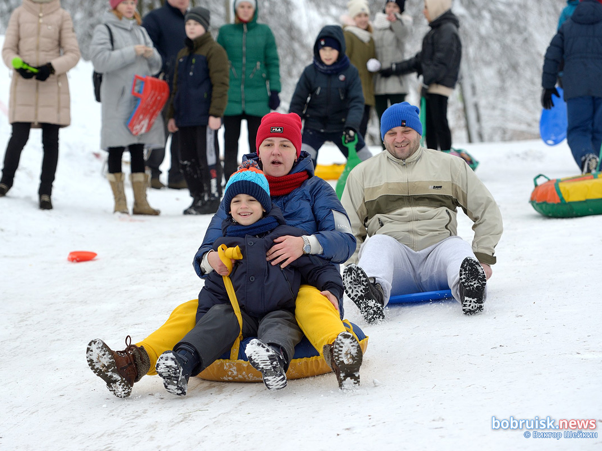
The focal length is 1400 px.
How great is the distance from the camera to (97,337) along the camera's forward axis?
7.02 meters

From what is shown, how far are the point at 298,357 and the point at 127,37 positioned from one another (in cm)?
914

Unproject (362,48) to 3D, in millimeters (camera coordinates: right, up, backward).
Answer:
(700, 2015, -15992)

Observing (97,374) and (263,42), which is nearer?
(97,374)

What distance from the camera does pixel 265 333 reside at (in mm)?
5206

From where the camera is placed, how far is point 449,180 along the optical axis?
7414 millimetres

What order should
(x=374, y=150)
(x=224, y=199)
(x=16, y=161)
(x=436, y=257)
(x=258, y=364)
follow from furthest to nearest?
(x=374, y=150)
(x=16, y=161)
(x=436, y=257)
(x=224, y=199)
(x=258, y=364)

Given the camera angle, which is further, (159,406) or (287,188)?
(287,188)

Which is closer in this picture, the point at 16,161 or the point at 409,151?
the point at 409,151

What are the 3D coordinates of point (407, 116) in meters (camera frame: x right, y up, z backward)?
(0.57, 0.59, -7.58)

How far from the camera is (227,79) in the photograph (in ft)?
45.4

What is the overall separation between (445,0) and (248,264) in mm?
10501

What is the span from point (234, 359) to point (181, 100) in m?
8.87

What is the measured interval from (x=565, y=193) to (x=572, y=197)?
75 mm

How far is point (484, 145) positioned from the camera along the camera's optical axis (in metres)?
25.6

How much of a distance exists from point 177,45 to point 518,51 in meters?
19.4

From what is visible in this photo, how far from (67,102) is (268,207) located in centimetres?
822

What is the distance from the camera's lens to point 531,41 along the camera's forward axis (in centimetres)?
3387

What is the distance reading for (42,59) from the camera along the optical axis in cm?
1328

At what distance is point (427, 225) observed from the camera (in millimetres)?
7432

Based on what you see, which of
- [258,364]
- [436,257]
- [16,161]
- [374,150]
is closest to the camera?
[258,364]

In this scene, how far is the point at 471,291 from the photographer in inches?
255

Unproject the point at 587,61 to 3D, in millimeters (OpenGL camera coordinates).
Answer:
(2666, 1530, -13080)
